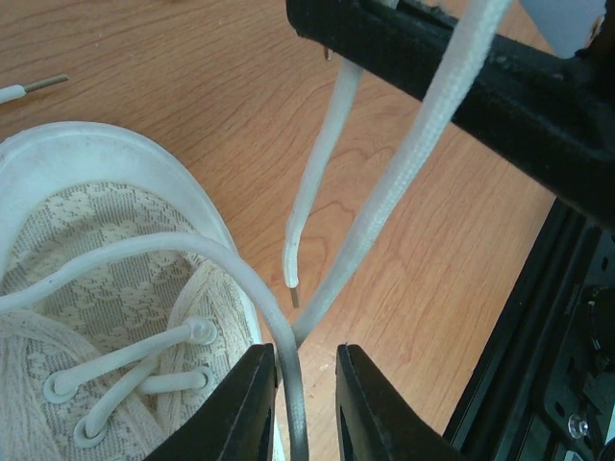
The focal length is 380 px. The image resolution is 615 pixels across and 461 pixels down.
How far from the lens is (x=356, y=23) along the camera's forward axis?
65mm

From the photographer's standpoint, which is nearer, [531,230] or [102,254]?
[102,254]

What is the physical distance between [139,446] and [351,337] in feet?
0.423

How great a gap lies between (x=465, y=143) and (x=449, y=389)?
18.4cm

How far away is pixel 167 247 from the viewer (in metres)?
0.132

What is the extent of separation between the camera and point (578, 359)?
27.7 centimetres

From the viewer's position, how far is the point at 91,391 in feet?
0.361

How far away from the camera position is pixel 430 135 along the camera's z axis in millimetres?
62

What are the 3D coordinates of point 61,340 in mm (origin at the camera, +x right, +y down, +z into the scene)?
(-72, 32, 111)

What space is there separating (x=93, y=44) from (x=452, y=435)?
0.297m

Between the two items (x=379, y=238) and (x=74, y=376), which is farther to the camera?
(x=379, y=238)

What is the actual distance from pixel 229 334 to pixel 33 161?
0.086 metres

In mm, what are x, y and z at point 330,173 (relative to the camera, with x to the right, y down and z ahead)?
(16, -36, 232)

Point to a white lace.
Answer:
[240,269]

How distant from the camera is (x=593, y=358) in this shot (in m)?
0.281

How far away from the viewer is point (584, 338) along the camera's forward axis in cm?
28.4

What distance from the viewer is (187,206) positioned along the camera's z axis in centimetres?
13.9

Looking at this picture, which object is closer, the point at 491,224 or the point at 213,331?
the point at 213,331
